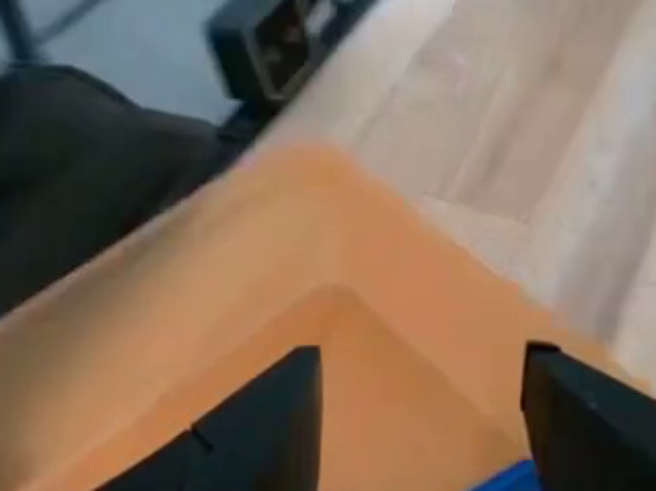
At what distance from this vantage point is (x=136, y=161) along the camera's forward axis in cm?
59.2

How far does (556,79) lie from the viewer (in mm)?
315

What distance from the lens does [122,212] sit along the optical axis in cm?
55.7

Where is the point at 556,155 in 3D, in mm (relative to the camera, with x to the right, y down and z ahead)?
(99, -39, 285)

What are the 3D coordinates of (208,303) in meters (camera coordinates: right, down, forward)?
(-0.043, 0.021, 0.243)

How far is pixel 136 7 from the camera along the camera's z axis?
2.03 metres

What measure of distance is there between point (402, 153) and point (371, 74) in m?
0.06

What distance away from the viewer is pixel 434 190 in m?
0.29

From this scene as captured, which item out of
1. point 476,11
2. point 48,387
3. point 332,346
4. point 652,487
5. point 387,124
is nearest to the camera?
point 652,487

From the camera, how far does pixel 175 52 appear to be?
183.0cm

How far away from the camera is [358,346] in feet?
0.80

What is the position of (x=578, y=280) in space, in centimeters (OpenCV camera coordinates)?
(9.4, 1.3, 24.4)

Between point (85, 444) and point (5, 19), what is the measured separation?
650 millimetres

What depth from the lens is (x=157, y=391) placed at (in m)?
0.25

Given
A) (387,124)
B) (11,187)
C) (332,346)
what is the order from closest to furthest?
(332,346) → (387,124) → (11,187)

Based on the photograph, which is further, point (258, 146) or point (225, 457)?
point (258, 146)

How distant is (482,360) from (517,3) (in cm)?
22.1

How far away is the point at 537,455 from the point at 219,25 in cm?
26.0

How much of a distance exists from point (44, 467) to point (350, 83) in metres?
0.22

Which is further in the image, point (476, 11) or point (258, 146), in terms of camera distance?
point (476, 11)

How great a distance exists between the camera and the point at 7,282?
50.7cm

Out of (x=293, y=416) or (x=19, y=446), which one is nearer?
(x=293, y=416)

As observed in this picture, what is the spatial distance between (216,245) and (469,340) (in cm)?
9.3
